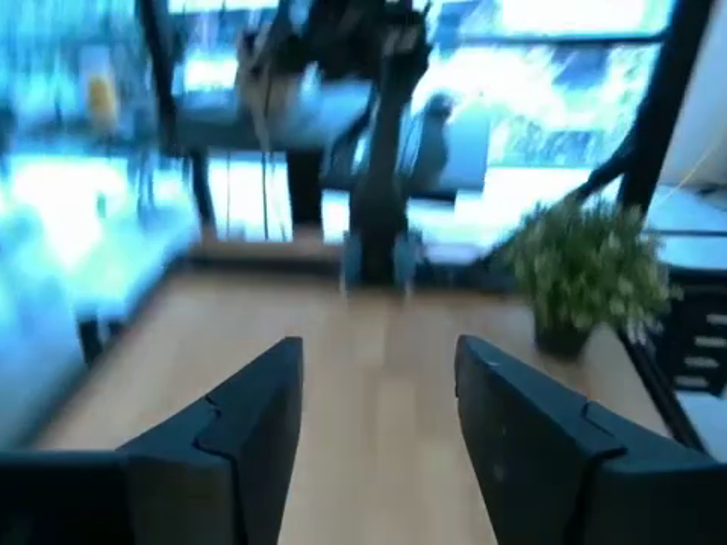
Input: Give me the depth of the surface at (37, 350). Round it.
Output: 1.92 m
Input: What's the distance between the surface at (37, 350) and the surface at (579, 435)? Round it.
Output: 2.33 m
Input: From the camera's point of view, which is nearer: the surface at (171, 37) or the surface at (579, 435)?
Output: The surface at (579, 435)
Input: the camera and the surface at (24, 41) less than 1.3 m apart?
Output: No
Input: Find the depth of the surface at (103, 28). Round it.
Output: 2.82 m
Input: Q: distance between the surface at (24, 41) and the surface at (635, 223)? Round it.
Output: 3.55 m
